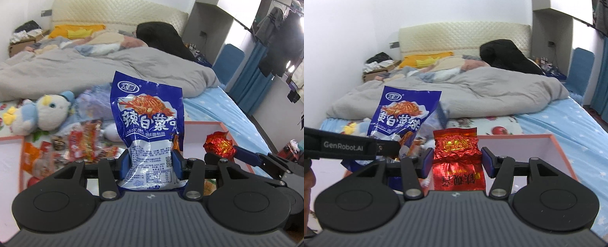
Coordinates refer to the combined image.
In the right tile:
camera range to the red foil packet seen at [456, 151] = 13.9 cm
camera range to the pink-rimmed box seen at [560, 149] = 32.2 cm
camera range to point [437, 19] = 159.9 cm
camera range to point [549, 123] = 59.2 cm
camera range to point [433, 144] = 47.8 cm
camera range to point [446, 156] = 13.5 cm
